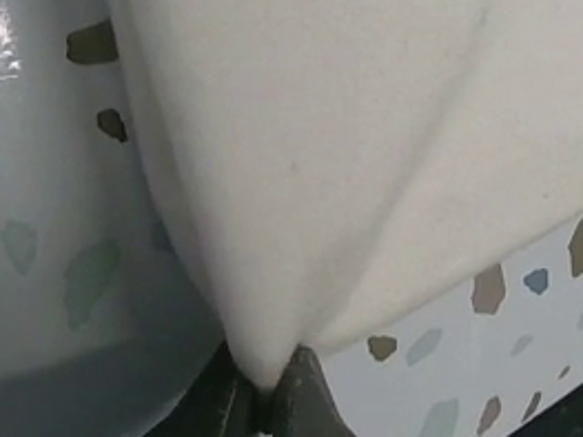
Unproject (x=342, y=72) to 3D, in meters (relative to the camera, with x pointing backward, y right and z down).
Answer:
(-0.135, 0.008, -0.023)

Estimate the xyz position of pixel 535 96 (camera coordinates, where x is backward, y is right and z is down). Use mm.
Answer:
(-167, 47, -24)

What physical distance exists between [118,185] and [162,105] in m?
0.017

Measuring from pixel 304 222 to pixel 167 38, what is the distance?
37mm

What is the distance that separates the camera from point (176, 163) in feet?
0.413

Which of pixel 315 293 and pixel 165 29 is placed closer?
pixel 165 29

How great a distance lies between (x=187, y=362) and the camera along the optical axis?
152 millimetres

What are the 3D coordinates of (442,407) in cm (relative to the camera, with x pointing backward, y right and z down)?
(-21.1, 3.7, 4.6)

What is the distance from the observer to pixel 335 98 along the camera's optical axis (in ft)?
0.446

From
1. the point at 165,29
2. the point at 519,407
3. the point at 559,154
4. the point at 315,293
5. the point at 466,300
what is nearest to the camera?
the point at 165,29

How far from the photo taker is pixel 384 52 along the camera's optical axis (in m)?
0.140

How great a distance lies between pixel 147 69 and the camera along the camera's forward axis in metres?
0.120

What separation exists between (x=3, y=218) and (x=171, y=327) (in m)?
0.037

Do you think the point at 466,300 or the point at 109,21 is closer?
the point at 109,21

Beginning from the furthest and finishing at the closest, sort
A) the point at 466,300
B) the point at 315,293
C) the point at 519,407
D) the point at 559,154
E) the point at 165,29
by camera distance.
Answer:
the point at 519,407 > the point at 466,300 > the point at 559,154 > the point at 315,293 > the point at 165,29

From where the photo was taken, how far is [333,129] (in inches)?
5.39

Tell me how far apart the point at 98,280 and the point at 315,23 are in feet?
0.169

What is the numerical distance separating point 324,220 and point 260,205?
0.014 m

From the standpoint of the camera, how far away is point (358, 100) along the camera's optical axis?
139 millimetres

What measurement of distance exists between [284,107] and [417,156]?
31mm

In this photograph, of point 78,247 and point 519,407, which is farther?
point 519,407

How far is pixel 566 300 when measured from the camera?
23.3 cm

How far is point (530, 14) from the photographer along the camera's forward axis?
6.29 inches
